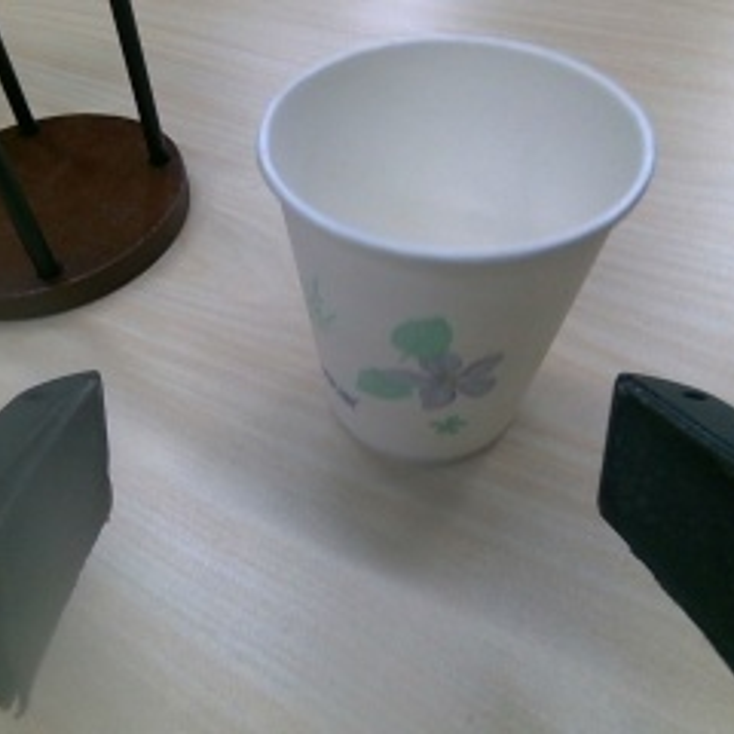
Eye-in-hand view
In the real world, how wide is the cup at pixel (460,148), in centimeters?
Answer:
6.7cm
The cup at pixel (460,148) is how far from the camera, in centimeters?
Answer:
15.5cm
